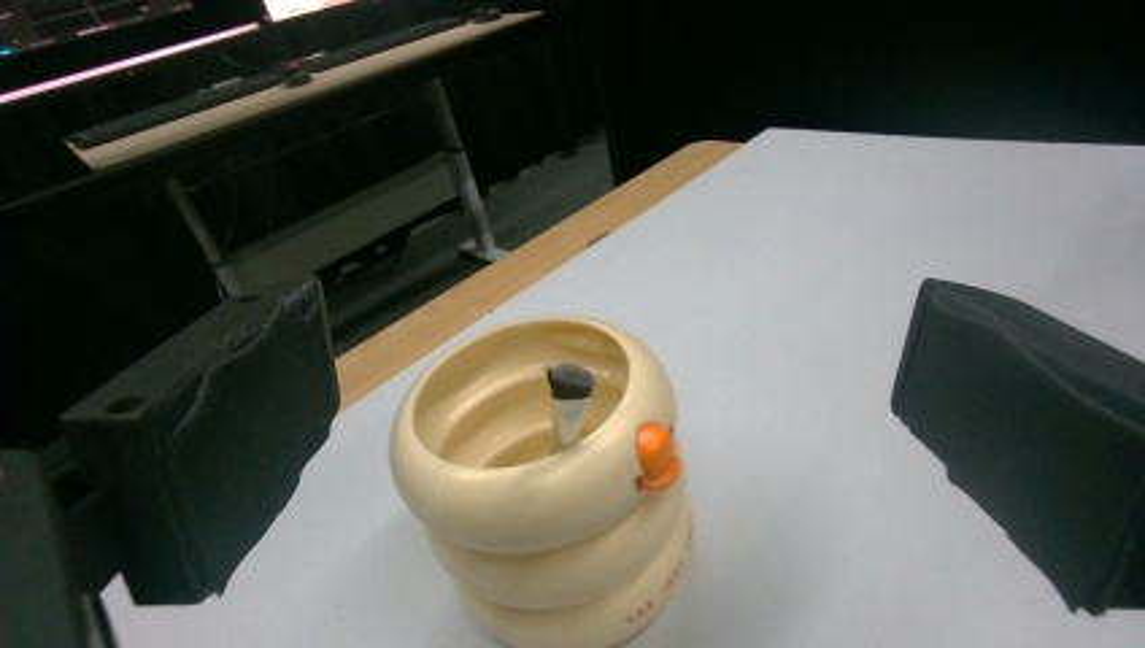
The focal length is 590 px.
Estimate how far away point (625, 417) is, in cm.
18.4
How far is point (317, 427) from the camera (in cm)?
8.4
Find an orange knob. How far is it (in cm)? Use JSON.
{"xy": [654, 436], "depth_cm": 18.2}
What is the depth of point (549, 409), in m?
0.269
